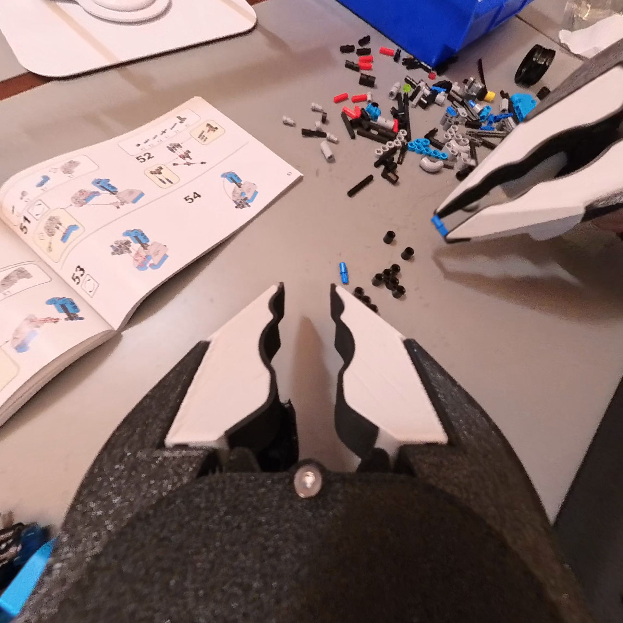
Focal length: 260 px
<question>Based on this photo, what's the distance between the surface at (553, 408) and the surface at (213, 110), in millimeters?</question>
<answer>~363 millimeters</answer>
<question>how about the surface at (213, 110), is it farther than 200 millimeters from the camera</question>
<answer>Yes</answer>
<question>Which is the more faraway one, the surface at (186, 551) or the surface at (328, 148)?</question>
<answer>The surface at (328, 148)</answer>
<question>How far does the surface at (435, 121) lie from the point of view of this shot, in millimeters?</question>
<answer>~267 millimeters</answer>
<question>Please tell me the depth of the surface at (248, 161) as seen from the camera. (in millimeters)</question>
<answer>~222 millimeters</answer>
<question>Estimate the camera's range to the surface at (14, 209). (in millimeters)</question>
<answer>~175 millimeters</answer>
